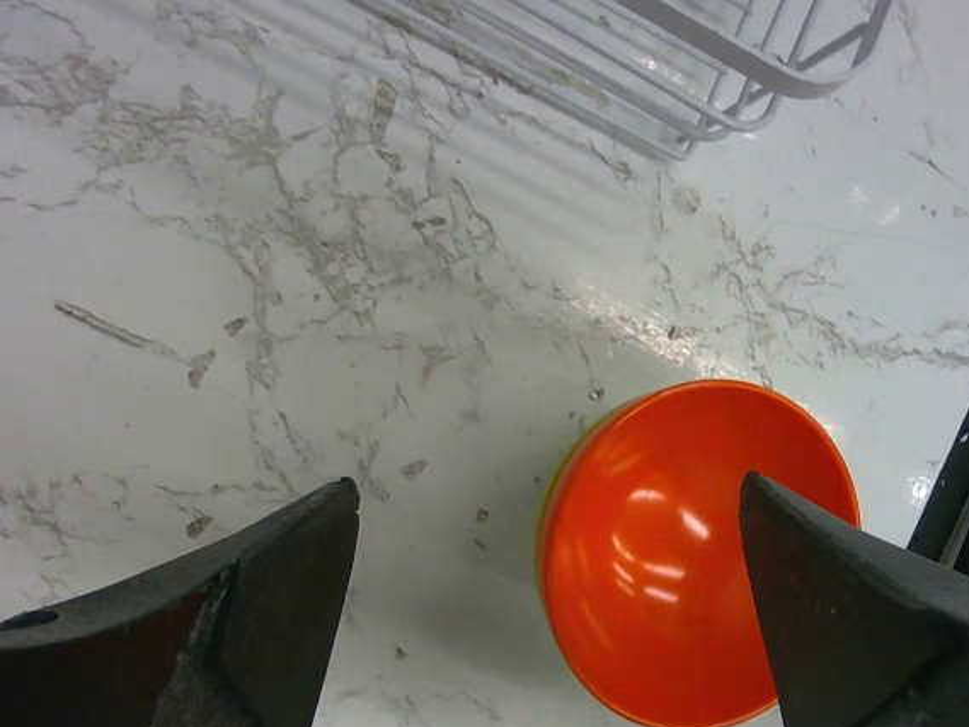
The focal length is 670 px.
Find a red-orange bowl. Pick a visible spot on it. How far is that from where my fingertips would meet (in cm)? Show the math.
Where the fingertips would meet: pixel (547, 494), depth ≈ 14.9 cm
Red-orange bowl: pixel (641, 562), depth ≈ 23.9 cm
Forward = object depth - fingertip depth = 23.9 - 14.9 = 9.0 cm
Right of the fingertips ≈ 3.2 cm
Down from the fingertips ≈ 3.6 cm
Total distance = √(forward² + right² + down²) = √(9.0² + 3.2² + 3.6²) = 10.2 cm
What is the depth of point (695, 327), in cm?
29.4
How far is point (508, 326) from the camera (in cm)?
28.0
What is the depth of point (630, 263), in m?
0.289
